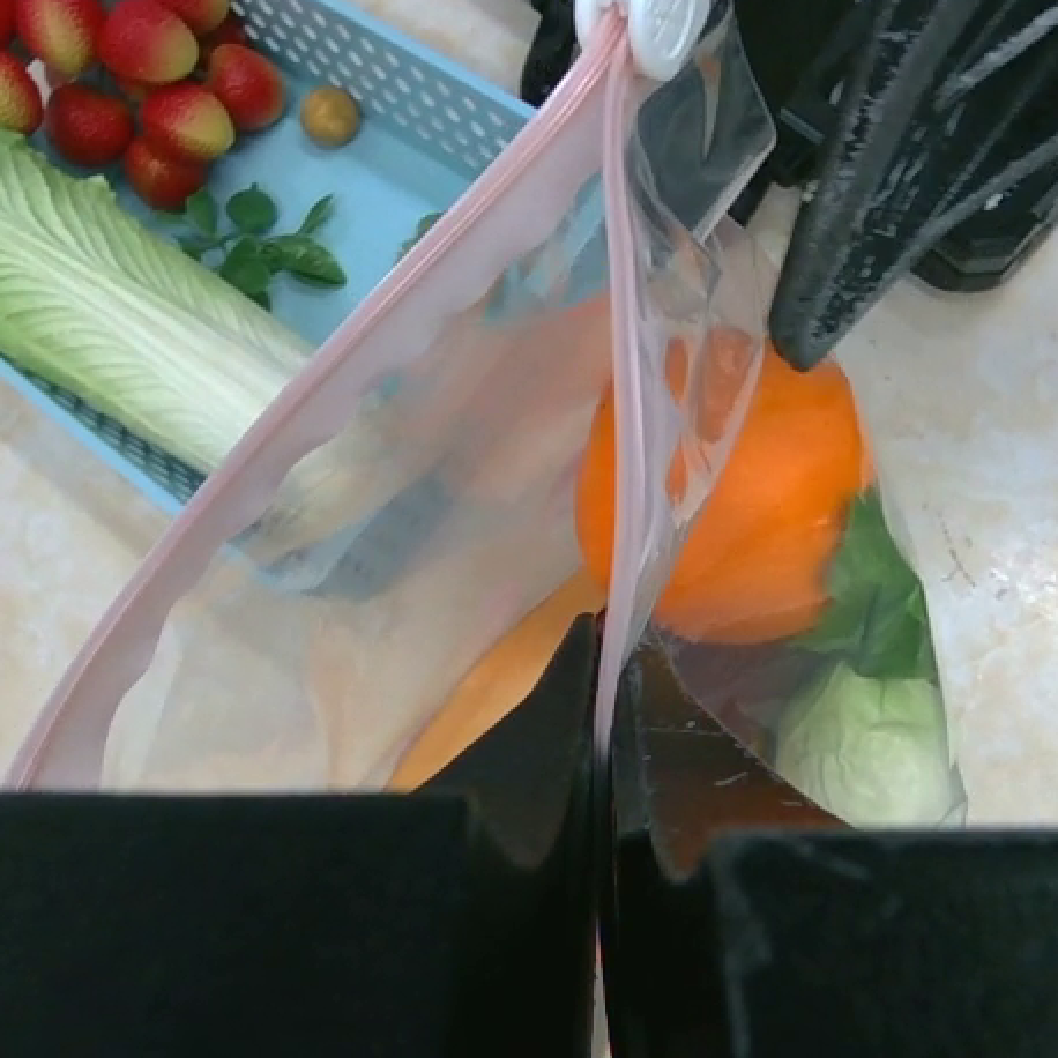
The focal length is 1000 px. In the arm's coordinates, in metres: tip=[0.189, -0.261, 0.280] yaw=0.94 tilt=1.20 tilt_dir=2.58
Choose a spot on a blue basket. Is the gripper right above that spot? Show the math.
Blue basket: pixel (442, 118)
Where the gripper would land: (720, 763)
Gap right in the image ≈ -0.113 m
Gap up in the image ≈ 0.277 m
Image right, in the arm's axes = (cos(yaw), sin(yaw)) = (cos(0.94), sin(0.94)) = (0.590, 0.808)
Image up, in the arm's axes = (-sin(yaw), cos(yaw)) = (-0.808, 0.590)
Move = gap right × image right + gap up × image up = -0.113 × (0.590, 0.808) + 0.277 × (-0.808, 0.590) = (-0.290, 0.072) m
Target = tip + move = (0.189, -0.261) + (-0.290, 0.072) = (-0.101, -0.189) m
Length of the move = √((-0.290)² + 0.072²) = 0.299 m
Lined up (within 0.02 m)? 0.299 ≥ 0.02, so no
